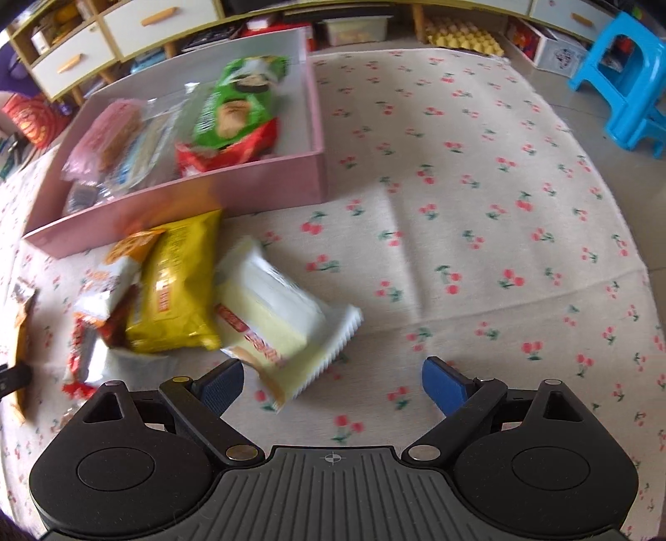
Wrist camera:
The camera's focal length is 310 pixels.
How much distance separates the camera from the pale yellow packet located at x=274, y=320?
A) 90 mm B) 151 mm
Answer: B
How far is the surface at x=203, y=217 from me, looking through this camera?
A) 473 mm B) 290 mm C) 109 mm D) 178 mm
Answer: D
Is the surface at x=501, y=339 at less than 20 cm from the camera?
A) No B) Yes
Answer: B
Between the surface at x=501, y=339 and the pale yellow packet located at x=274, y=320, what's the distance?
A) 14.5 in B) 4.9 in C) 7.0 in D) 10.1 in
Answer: B
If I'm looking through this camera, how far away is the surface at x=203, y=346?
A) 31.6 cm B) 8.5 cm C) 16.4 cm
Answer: C
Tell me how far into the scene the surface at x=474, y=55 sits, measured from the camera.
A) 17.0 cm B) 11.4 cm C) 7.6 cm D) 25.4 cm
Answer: D
